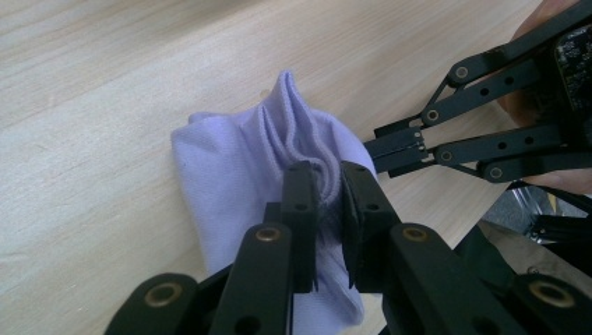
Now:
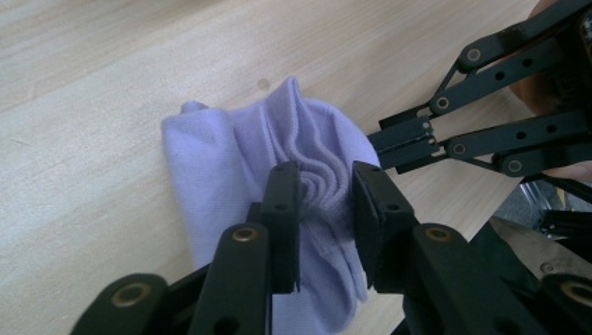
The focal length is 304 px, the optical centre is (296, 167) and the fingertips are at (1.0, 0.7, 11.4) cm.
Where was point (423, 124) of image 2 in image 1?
[415, 134]
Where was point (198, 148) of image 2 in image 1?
[203, 156]
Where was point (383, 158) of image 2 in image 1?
[377, 163]
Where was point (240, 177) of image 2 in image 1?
[244, 181]
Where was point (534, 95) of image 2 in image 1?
[517, 109]
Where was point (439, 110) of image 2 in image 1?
[429, 122]
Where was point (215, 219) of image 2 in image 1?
[222, 223]
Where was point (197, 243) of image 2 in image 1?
[207, 245]
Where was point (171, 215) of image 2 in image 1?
[178, 216]
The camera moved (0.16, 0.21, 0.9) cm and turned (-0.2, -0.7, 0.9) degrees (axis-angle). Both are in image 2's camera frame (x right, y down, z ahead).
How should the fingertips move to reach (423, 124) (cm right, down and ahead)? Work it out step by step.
In image 1: (415, 134)
Lens distortion: small
Corrected for the turn = (415, 134) rotated by (0.2, 0.7, -0.9) degrees = (419, 131)
Parallax in y = 131 − 124 = 7 px, too small to triangulate
Estimated depth ≈ 12.3 cm
Right of the camera = (x − centre x) × depth ÷ focal length = (423 − 296) × 12.3 ÷ 304 = 5.1 cm
Down from the camera = (y − centre y) × depth ÷ focal length = (124 − 167) × 12.3 ÷ 304 = -1.7 cm
From the fingertips = (right, down, depth) − fingertips = (5.1, -1.7, 12.3) − (1.0, 0.7, 11.4) = (4.1, -2.4, 0.9) cm
Would closing now pinch that exact spot? no
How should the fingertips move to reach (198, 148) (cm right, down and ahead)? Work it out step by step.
In image 1: (203, 156)
Lens distortion: small
Corrected for the turn = (203, 156) rotated by (0.2, 0.7, -0.9) degrees = (207, 156)
Parallax in x = 207 − 198 = 9 px, too small to triangulate
Estimated depth ≈ 10.2 cm
Right of the camera = (x − centre x) × depth ÷ focal length = (198 − 296) × 10.2 ÷ 304 = -3.3 cm
Down from the camera = (y − centre y) × depth ÷ focal length = (148 − 167) × 10.2 ÷ 304 = -0.6 cm
From the fingertips = (right, down, depth) − fingertips = (-3.3, -0.6, 10.2) − (1.0, 0.7, 11.4) = (-4.3, -1.3, -1.2) cm
Would closing now pinch that exact spot? maybe
